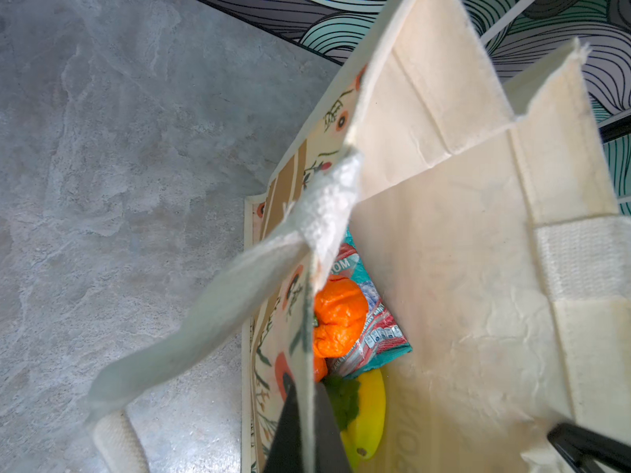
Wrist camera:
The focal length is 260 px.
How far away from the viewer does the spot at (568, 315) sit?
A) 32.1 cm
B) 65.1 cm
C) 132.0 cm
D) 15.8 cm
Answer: D
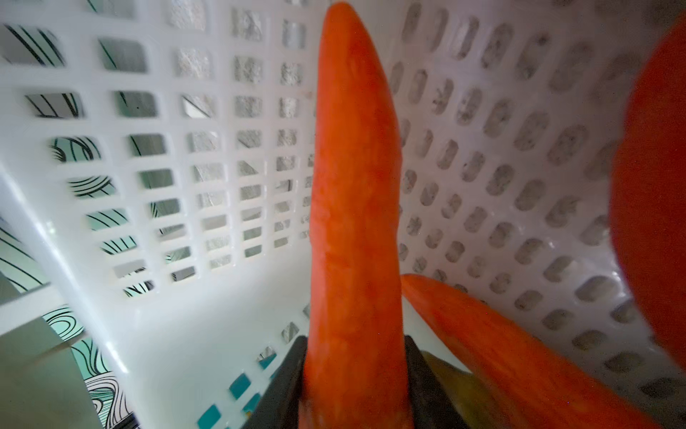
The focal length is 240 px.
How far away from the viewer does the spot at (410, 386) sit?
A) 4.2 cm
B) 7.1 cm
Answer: B
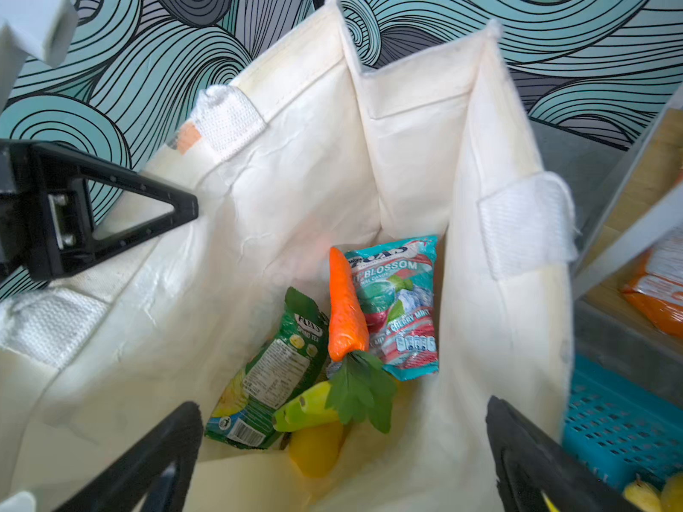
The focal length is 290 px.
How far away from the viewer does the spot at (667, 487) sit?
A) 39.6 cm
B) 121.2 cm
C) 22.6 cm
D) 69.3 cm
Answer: C
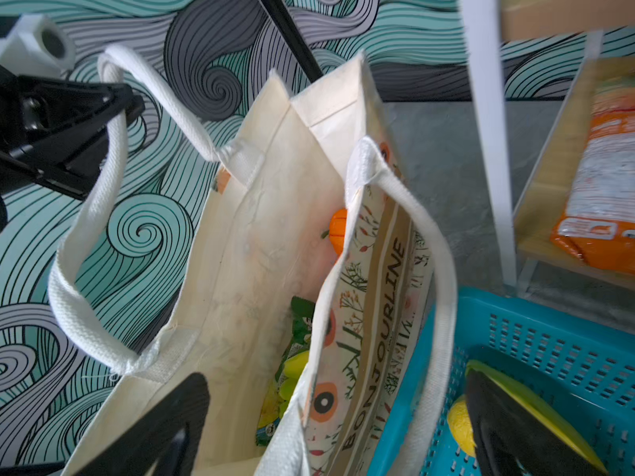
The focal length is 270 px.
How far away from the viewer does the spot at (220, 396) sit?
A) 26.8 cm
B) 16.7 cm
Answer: A
